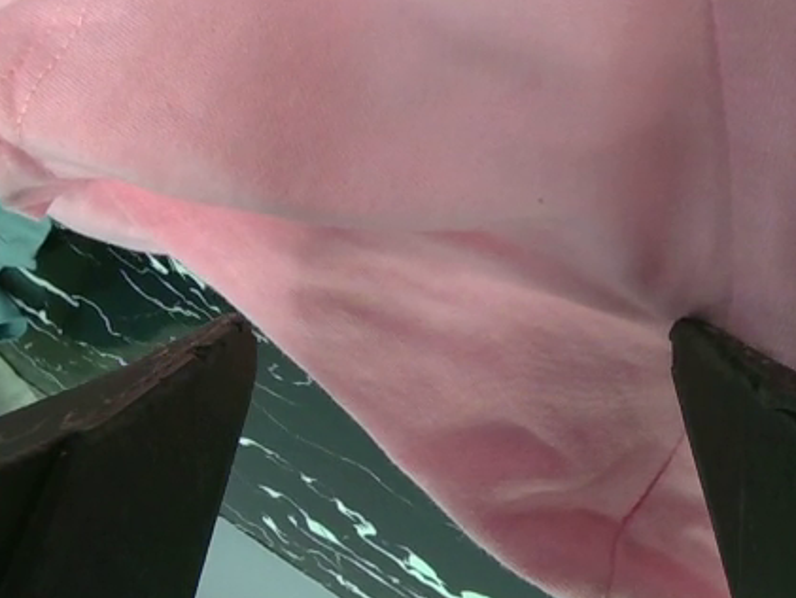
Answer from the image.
gripper advance to level with the pink shirt at [494, 76]	2.4 cm
the pink shirt at [494, 76] sideways correction	right: 0.5 cm
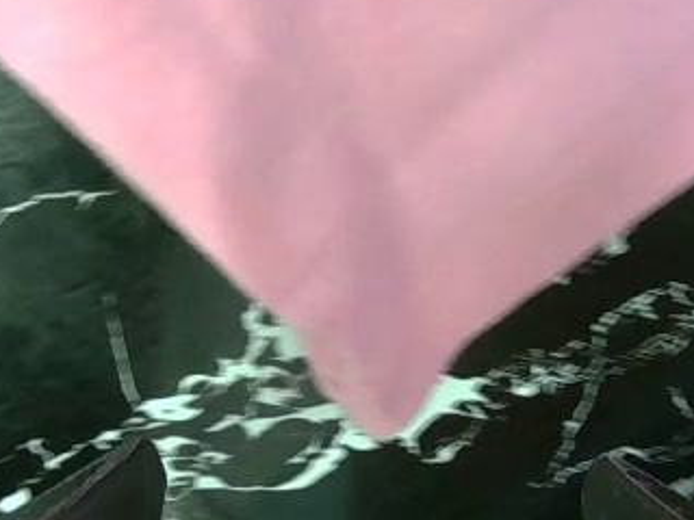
gripper advance to level with the pink t-shirt at [397, 66]	5.3 cm
the pink t-shirt at [397, 66] sideways correction	right: 0.6 cm
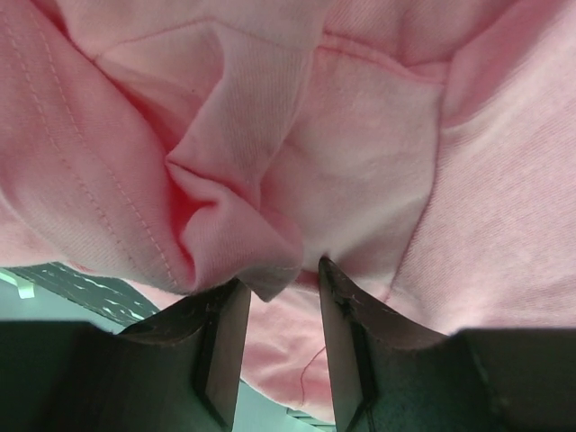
the pink cloth at [193, 144] sideways correction	left: 2.2 cm
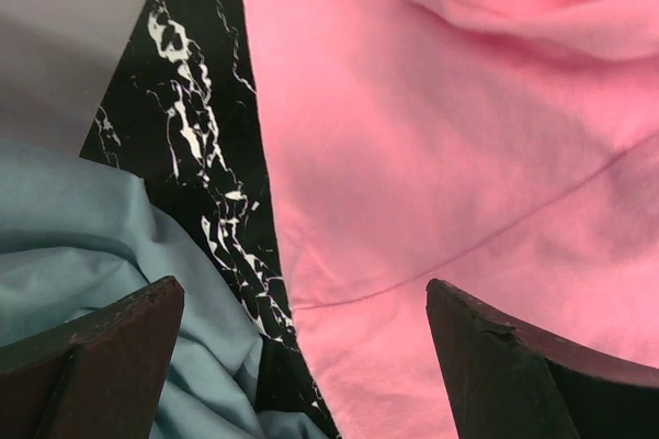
the pink t-shirt at [459, 114] sideways correction	right: 5.5 cm
